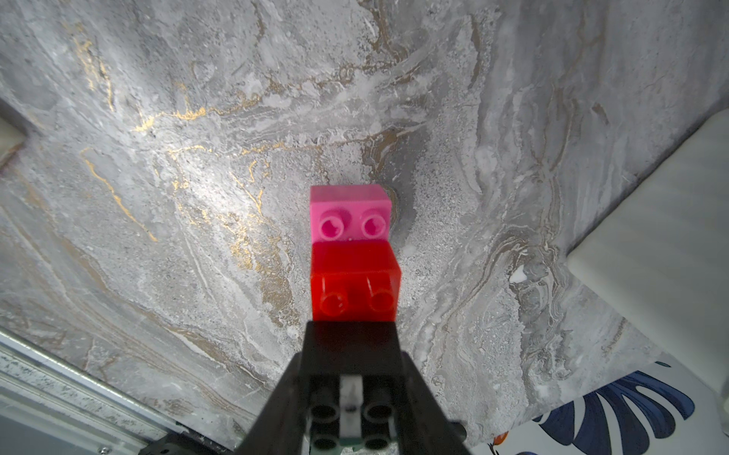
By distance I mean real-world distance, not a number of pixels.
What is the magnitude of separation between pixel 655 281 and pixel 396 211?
200 millimetres

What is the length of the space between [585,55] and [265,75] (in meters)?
0.221

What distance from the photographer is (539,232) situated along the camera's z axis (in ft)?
0.793

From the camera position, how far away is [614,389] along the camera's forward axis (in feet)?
1.441

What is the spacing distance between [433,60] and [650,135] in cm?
20.6

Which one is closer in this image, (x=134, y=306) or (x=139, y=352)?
(x=134, y=306)

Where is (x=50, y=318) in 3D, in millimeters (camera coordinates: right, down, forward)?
(-247, 73, 207)

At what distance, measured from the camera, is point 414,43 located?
0.161 metres

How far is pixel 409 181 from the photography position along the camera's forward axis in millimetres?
201

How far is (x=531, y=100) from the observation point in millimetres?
187

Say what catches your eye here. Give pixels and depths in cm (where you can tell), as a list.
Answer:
- red brick [354, 283]
- black brick [351, 347]: 8.5 cm

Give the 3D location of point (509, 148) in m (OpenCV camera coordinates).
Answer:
(0.123, -0.055, 0.201)

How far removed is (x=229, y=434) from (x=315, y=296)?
33.5cm

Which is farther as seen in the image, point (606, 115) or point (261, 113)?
point (606, 115)

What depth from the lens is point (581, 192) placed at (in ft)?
0.751

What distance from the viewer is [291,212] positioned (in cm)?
19.8

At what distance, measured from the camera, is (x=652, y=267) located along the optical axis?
197mm
